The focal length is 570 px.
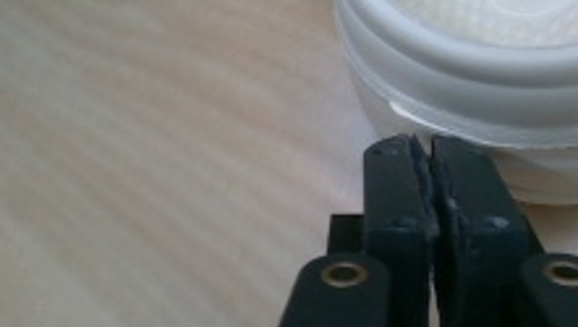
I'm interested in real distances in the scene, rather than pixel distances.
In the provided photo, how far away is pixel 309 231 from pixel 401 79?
0.066 meters

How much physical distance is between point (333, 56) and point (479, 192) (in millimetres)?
100

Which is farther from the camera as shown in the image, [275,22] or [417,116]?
[275,22]

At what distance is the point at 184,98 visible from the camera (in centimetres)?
18.4

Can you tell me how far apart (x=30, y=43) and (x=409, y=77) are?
16.5 cm

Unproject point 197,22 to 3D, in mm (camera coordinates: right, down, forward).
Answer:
(-29, -47, 194)

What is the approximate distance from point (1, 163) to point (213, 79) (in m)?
0.074

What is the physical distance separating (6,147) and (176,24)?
68mm

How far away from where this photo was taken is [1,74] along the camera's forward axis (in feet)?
0.701

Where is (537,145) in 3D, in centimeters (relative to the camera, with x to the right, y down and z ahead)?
(4.2, -0.3, 9.1)

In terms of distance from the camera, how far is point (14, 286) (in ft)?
0.583

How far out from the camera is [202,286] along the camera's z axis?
158 millimetres

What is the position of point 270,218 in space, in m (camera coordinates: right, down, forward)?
(-0.004, 0.015, 0.159)

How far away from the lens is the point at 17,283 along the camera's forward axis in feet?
0.583

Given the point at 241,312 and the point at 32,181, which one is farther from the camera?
the point at 32,181

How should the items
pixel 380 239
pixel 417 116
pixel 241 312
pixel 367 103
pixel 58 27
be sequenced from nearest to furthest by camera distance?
pixel 380 239, pixel 417 116, pixel 367 103, pixel 241 312, pixel 58 27

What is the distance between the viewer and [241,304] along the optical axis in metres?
0.152

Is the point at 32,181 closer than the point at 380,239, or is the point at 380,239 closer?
the point at 380,239

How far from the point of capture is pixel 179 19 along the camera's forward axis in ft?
0.647

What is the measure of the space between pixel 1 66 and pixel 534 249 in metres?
0.199

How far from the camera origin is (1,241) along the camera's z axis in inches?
7.30

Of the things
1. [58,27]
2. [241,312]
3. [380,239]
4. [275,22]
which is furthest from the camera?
[58,27]

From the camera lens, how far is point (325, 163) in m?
0.159
